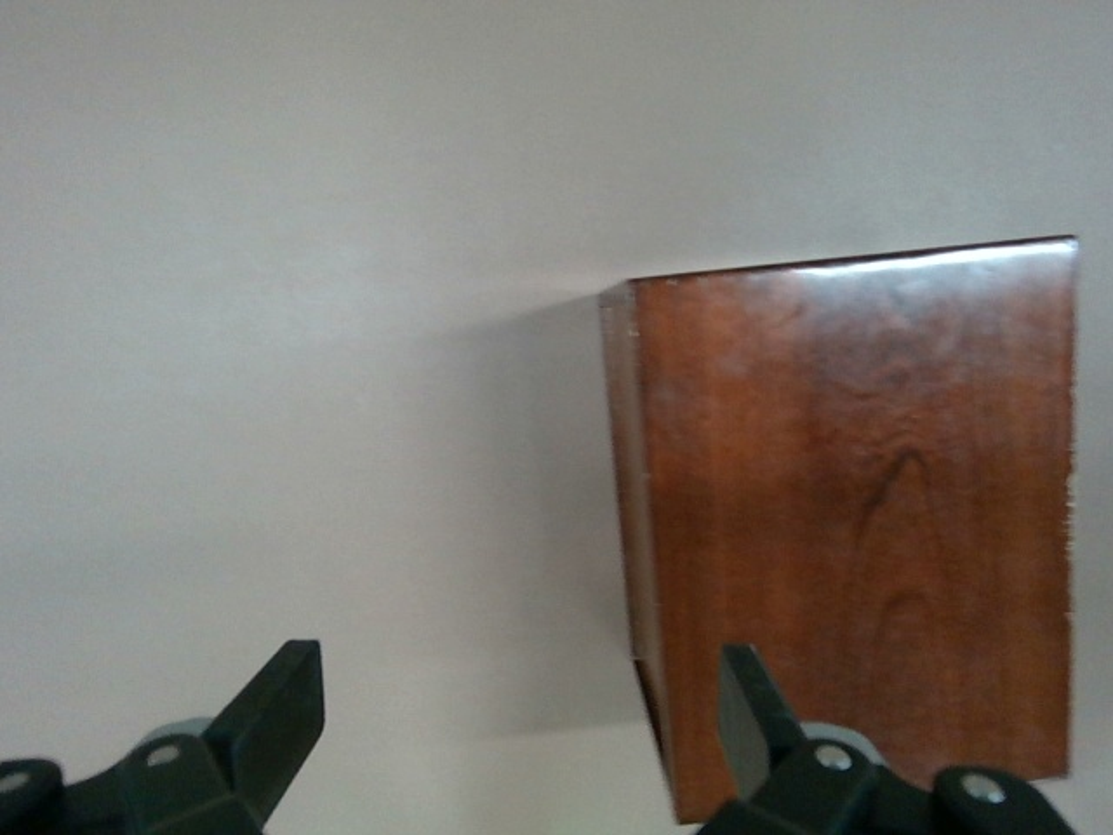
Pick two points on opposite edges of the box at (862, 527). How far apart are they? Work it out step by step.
True span: about 31.2 cm
Edges: (836, 261), (885, 756)
Span in the image = sqrt((885 - 836)^2 + (756 - 261)^2) = 497 px
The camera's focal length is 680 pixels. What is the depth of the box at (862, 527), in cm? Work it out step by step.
Depth = focal length * true span / span in the image = 680 * 31.2 / 497 = 42.7 cm
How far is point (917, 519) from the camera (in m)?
0.403
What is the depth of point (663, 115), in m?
0.568
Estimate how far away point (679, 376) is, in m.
0.387
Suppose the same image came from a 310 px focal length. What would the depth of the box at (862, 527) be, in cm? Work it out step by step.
Depth = focal length * true span / span in the image = 310 * 31.2 / 497 = 19.5 cm
